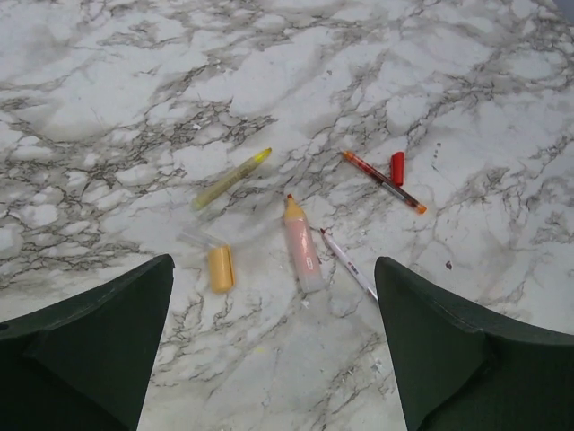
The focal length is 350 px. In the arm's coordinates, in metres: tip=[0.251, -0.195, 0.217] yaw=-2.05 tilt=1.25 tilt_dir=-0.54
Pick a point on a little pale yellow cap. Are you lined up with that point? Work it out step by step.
Little pale yellow cap: at (221, 273)
Where the gripper would land, going straight down: (241, 314)
Error right in the image ≈ -0.021 m
Error up in the image ≈ 0.034 m
Image right, in the arm's axes = (cos(yaw), sin(yaw)) = (cos(-2.05), sin(-2.05)) = (-0.461, -0.887)
Image up, in the arm's axes = (-sin(yaw), cos(yaw)) = (0.887, -0.461)
Move = error right × image right + error up × image up = -0.021 × (-0.461, -0.887) + 0.034 × (0.887, -0.461) = (0.040, 0.003) m
New position = tip + move = (0.251, -0.195) + (0.040, 0.003) = (0.291, -0.192) m
Distance to move = √(0.040² + 0.003²) = 0.040 m
Lined up (within 0.02 m)? 0.040 ≥ 0.02, so no
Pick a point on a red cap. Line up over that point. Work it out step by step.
Red cap: at (397, 161)
Where the gripper would land, going straight down: (241, 314)
Error right in the image ≈ 0.173 m
Error up in the image ≈ 0.177 m
Image right, in the arm's axes = (cos(yaw), sin(yaw)) = (cos(-2.05), sin(-2.05)) = (-0.461, -0.887)
Image up, in the arm's axes = (-sin(yaw), cos(yaw)) = (0.887, -0.461)
Move = error right × image right + error up × image up = 0.173 × (-0.461, -0.887) + 0.177 × (0.887, -0.461) = (0.077, -0.235) m
New position = tip + move = (0.251, -0.195) + (0.077, -0.235) = (0.328, -0.430) m
Distance to move = √(0.077² + (-0.235)²) = 0.247 m
Lined up before the move (within 0.02 m)? 0.247 ≥ 0.02, so no
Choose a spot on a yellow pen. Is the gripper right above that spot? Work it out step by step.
Yellow pen: at (247, 166)
Where the gripper would land, going straight down: (241, 314)
Error right in the image ≈ -0.002 m
Error up in the image ≈ 0.151 m
Image right, in the arm's axes = (cos(yaw), sin(yaw)) = (cos(-2.05), sin(-2.05)) = (-0.461, -0.887)
Image up, in the arm's axes = (-sin(yaw), cos(yaw)) = (0.887, -0.461)
Move = error right × image right + error up × image up = -0.002 × (-0.461, -0.887) + 0.151 × (0.887, -0.461) = (0.135, -0.068) m
New position = tip + move = (0.251, -0.195) + (0.135, -0.068) = (0.386, -0.263) m
Distance to move = √(0.135² + (-0.068)²) = 0.151 m
Lined up (within 0.02 m)? 0.151 ≥ 0.02, so no
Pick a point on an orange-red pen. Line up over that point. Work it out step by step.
Orange-red pen: at (386, 181)
Where the gripper would land, going straight down: (241, 314)
Error right in the image ≈ 0.157 m
Error up in the image ≈ 0.150 m
Image right, in the arm's axes = (cos(yaw), sin(yaw)) = (cos(-2.05), sin(-2.05)) = (-0.461, -0.887)
Image up, in the arm's axes = (-sin(yaw), cos(yaw)) = (0.887, -0.461)
Move = error right × image right + error up × image up = 0.157 × (-0.461, -0.887) + 0.150 × (0.887, -0.461) = (0.061, -0.208) m
New position = tip + move = (0.251, -0.195) + (0.061, -0.208) = (0.312, -0.403) m
Distance to move = √(0.061² + (-0.208)²) = 0.217 m
Lined up before the move (within 0.02 m)? 0.217 ≥ 0.02, so no
